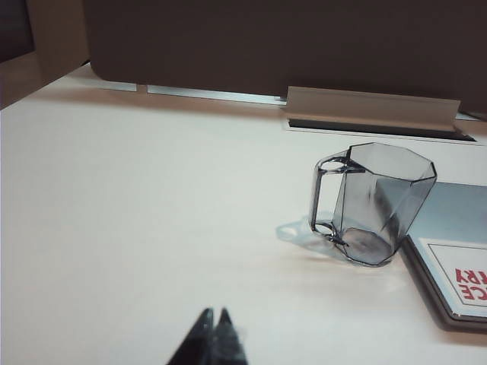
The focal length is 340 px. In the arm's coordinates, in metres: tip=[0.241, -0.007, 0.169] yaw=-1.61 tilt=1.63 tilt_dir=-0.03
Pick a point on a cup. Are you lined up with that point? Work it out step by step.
Cup: at (388, 180)
Going straight down, the gripper lands: below the image
Error right in the image ≈ 0.125 m
Error up in the image ≈ 0.194 m
Image right, in the arm's axes = (cos(yaw), sin(yaw)) = (cos(-1.61), sin(-1.61)) = (-0.039, -0.999)
Image up, in the arm's axes = (-sin(yaw), cos(yaw)) = (0.999, -0.039)
Move = error right × image right + error up × image up = 0.125 × (-0.039, -0.999) + 0.194 × (0.999, -0.039) = (0.189, -0.132) m
Target = tip + move = (0.241, -0.007) + (0.189, -0.132) = (0.430, -0.139) m
Distance to move = √(0.189² + (-0.132)²) = 0.231 m
Lined up (within 0.02 m)? 0.231 ≥ 0.02, so no
